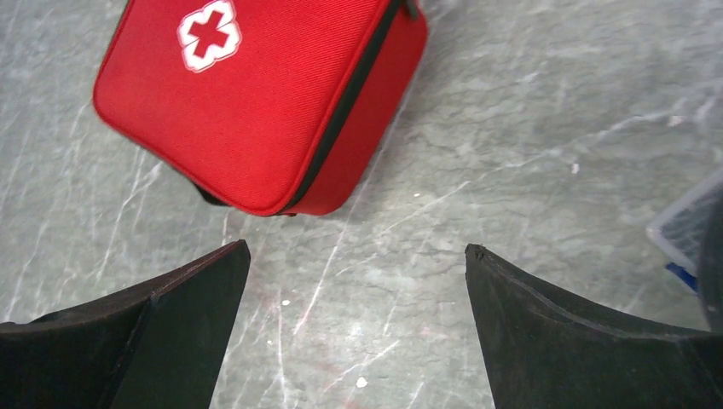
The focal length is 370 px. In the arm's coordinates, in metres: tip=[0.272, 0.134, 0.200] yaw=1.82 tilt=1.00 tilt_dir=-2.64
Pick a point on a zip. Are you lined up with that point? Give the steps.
Zip: pixel (355, 84)
Going straight down, the gripper lands at: (441, 239)
Gap right in the picture: about -0.042 m
Gap up in the picture: about 0.110 m
Picture right, in the arm's axes = (cos(yaw), sin(yaw)) = (cos(1.82), sin(1.82)) = (-0.247, 0.969)
Picture up, in the arm's axes = (-sin(yaw), cos(yaw)) = (-0.969, -0.247)
Move = gap right * picture right + gap up * picture up = -0.042 * (-0.247, 0.969) + 0.110 * (-0.969, -0.247) = (-0.096, -0.068) m
New position = tip + move = (0.272, 0.134) + (-0.096, -0.068) = (0.176, 0.066) m
Length of the move = sqrt((-0.096)^2 + (-0.068)^2) = 0.118 m
Lined up (within 0.02 m)? 0.118 >= 0.02, so no
